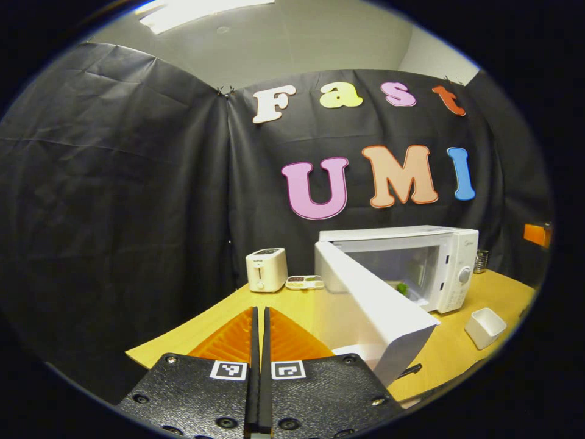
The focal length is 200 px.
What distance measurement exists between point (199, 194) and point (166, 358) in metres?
0.82

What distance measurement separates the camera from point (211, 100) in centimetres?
91.4

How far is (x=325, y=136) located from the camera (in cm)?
84.4

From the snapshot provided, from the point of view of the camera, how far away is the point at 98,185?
1.053 ft

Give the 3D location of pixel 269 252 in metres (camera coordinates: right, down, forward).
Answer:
(-0.092, 0.153, 0.790)

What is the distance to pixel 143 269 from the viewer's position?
441 millimetres

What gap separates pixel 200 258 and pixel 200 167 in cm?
46.7

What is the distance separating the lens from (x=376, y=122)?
779mm

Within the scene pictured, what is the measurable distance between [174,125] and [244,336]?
0.89m

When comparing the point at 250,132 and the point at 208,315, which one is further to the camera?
the point at 250,132

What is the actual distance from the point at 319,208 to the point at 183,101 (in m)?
0.89

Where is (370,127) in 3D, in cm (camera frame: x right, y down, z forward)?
(39.3, -49.3, 78.5)

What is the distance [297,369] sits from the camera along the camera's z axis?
59 mm

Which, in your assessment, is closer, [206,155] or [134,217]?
[134,217]

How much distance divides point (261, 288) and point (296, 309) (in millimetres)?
204

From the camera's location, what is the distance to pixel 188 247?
0.66 metres

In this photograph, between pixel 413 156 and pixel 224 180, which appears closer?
pixel 413 156

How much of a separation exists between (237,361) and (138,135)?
0.75 metres

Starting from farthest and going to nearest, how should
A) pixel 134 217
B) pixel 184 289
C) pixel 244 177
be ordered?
pixel 244 177, pixel 184 289, pixel 134 217

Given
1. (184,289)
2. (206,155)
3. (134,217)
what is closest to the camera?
(134,217)

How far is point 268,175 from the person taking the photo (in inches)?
37.34

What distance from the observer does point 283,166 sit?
90.8cm

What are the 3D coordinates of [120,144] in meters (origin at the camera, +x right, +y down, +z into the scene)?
(-0.518, -0.280, 0.386)
